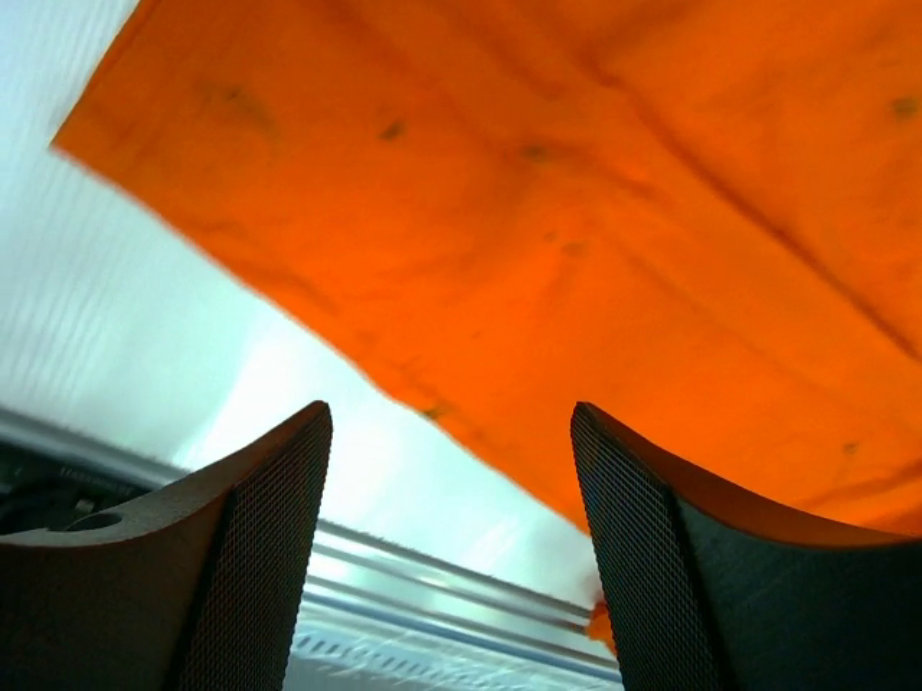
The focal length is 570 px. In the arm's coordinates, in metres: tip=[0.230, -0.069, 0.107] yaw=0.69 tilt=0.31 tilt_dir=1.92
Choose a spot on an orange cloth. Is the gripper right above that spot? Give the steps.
Orange cloth: pixel (636, 208)
Spot straight below the gripper: (425, 263)
Offset right in the picture: about 0.082 m
Offset up in the picture: about 0.023 m
Picture right, in the arm's axes = (cos(yaw), sin(yaw)) = (cos(0.69), sin(0.69)) = (0.771, 0.637)
Picture up, in the arm's axes = (-sin(yaw), cos(yaw)) = (-0.637, 0.771)
Move = offset right * picture right + offset up * picture up = 0.082 * (0.771, 0.637) + 0.023 * (-0.637, 0.771) = (0.049, 0.070) m
Goal = tip + move = (0.230, -0.069) + (0.049, 0.070) = (0.279, 0.001) m
Length of the move = sqrt(0.049^2 + 0.070^2) = 0.085 m
Lined up (within 0.02 m)? 0.085 >= 0.02, so no
